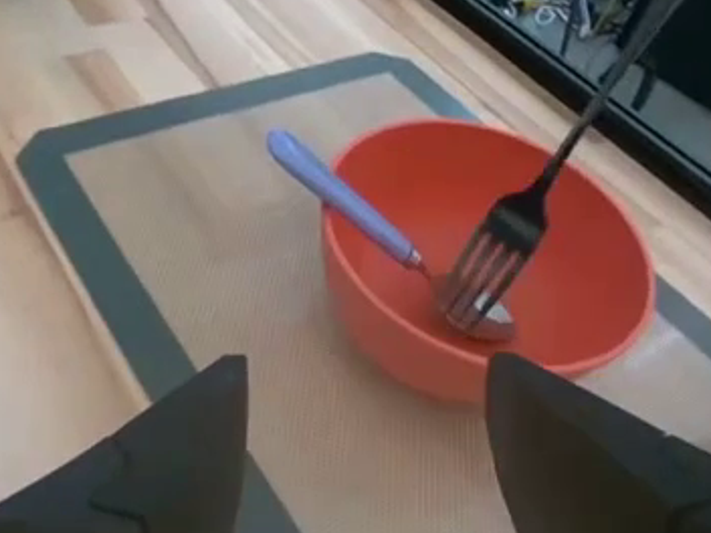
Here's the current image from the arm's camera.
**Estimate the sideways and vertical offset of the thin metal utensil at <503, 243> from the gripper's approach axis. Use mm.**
To center the thin metal utensil at <503, 243> on the tool axis, the gripper moves 72 mm to the right and 34 mm down.

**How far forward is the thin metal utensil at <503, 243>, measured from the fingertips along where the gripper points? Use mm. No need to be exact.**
176 mm from the fingertips.

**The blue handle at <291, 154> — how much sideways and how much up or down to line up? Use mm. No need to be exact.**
About 19 mm to the left and 7 mm up.

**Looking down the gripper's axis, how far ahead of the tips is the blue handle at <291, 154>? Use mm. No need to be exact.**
Around 168 mm to go.

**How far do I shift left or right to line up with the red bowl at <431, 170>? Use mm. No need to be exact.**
Roughly 51 mm to the right.

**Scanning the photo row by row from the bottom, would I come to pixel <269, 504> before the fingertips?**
Yes.

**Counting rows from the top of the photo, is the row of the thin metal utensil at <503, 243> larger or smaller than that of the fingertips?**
The row number is smaller for the thin metal utensil at <503, 243>.

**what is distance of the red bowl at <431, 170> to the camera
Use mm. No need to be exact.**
It's 345 mm away.

